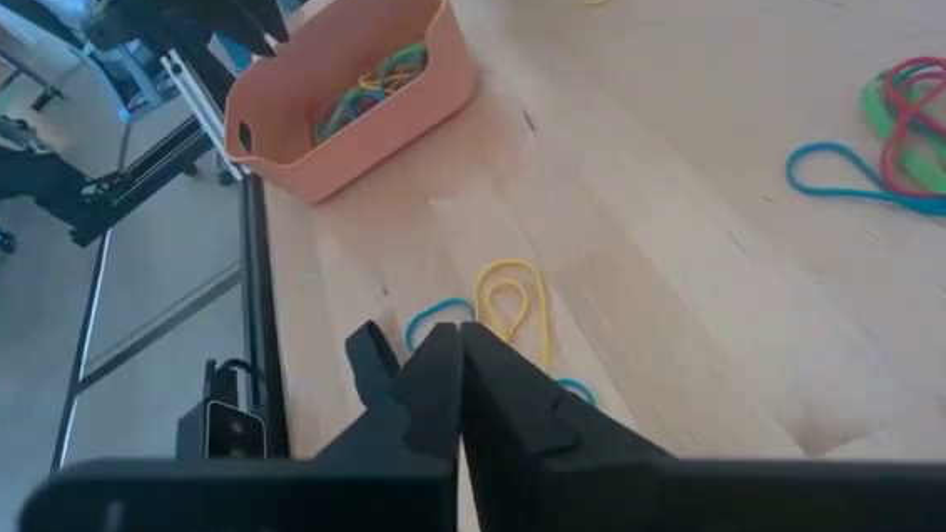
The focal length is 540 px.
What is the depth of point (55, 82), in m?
4.794
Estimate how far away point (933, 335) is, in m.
0.198
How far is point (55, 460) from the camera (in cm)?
204.2
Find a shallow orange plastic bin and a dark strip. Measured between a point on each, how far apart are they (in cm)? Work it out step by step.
Shallow orange plastic bin: at (390, 12), depth ≈ 47.4 cm
Dark strip: at (122, 358), depth ≈ 217.1 cm
Gap in the image plane ≈ 128.4 cm
Depth gap = 217.1 - 47.4 = 169.7 cm
Straight-line distance = √(gap in the image plane² + depth gap²) = √(128.4² + 169.7²) = 212.8 cm
